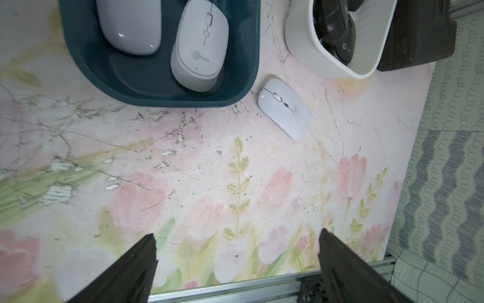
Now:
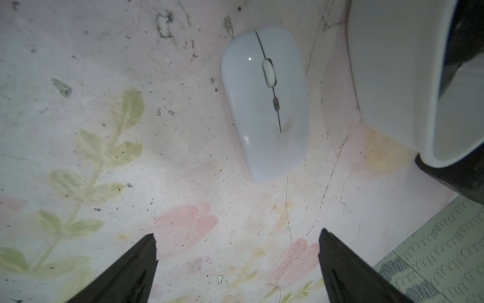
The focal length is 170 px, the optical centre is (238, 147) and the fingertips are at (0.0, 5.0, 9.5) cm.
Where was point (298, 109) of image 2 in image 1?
[295, 99]
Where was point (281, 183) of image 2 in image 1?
[309, 135]
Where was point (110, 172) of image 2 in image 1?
[243, 174]
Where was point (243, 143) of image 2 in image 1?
[282, 128]
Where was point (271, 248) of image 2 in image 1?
[328, 173]
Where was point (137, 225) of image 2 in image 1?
[261, 194]
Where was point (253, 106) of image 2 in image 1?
[279, 112]
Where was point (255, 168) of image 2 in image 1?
[293, 135]
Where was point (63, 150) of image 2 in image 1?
[226, 174]
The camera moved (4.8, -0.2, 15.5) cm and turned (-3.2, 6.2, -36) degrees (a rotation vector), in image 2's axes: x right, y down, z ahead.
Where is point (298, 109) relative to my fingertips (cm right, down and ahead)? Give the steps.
In image 1: (295, 99)
Lens distortion: small, but non-square pixels can throw off triangulation
Depth by eye ≈ 11.9 cm
Right of the camera ≈ 4.2 cm
Down from the camera ≈ -2.5 cm
From the fingertips = (right, down, depth) - fingertips = (4.2, -2.5, 11.9) - (0.0, 5.0, 9.5) = (4.2, -7.5, 2.4) cm
Between the fingers? no
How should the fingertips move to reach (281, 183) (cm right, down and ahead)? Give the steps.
In image 1: (309, 135)
Lens distortion: small, but non-square pixels can throw off triangulation
Depth by eye ≈ 18.0 cm
Right of the camera ≈ 4.5 cm
Down from the camera ≈ 3.6 cm
From the fingertips = (right, down, depth) - fingertips = (4.5, 3.6, 18.0) - (0.0, 5.0, 9.5) = (4.5, -1.4, 8.5) cm
Between the fingers? no
